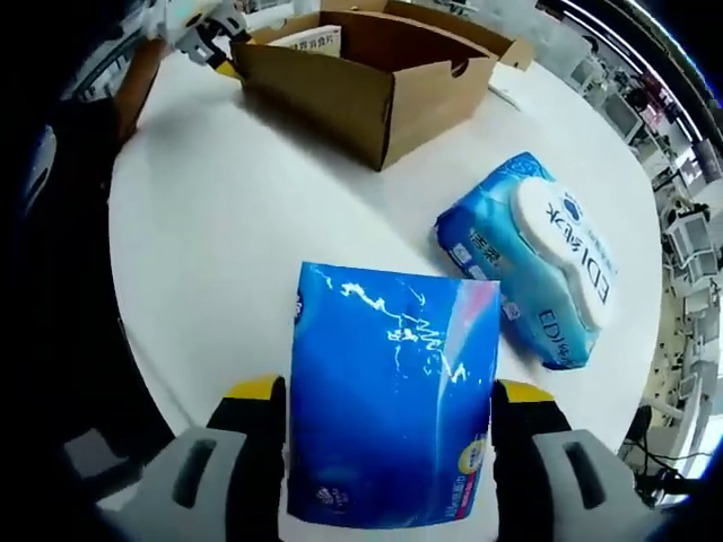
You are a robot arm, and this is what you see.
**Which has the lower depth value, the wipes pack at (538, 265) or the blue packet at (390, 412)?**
The blue packet

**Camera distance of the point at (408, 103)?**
5.0 in

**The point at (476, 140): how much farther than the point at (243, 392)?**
5.3 in

